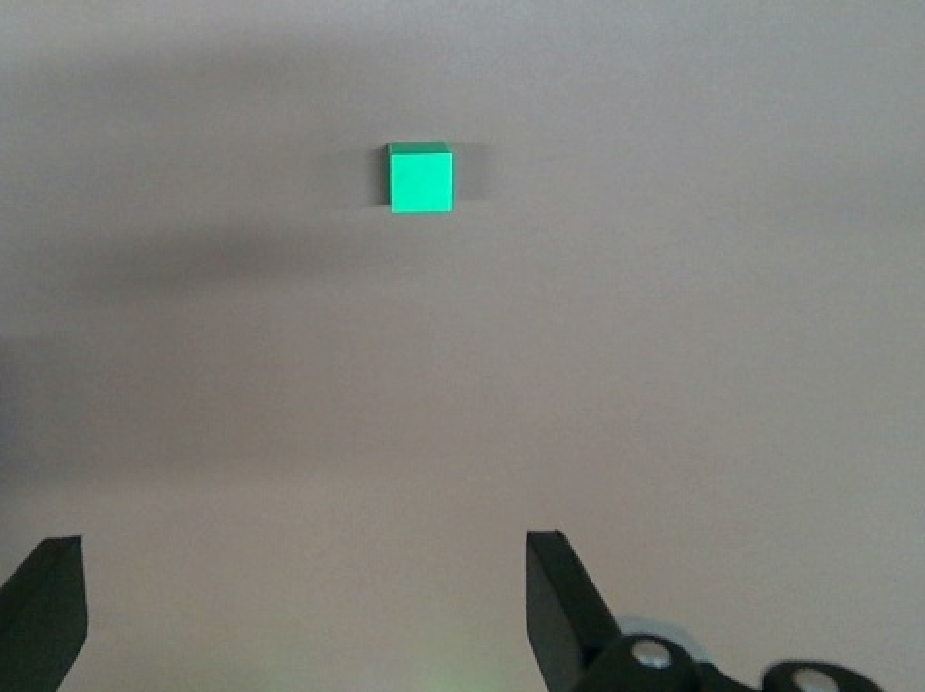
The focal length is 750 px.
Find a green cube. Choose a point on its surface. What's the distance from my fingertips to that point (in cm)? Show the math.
Where the fingertips would meet: pixel (306, 547), depth ≈ 16.4 cm
Green cube: pixel (421, 165), depth ≈ 43.1 cm
Ahead = object depth - fingertip depth = 43.1 - 16.4 = 26.7 cm
Right of the fingertips ≈ 4.9 cm
Down from the fingertips ≈ -12.2 cm
Total distance = sqrt(ahead^2 + right^2 + down^2) = sqrt(26.7^2 + 4.9^2 + (-12.2)^2) = 29.8 cm
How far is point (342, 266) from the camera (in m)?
0.486
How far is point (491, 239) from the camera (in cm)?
47.8
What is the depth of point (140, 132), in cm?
45.5
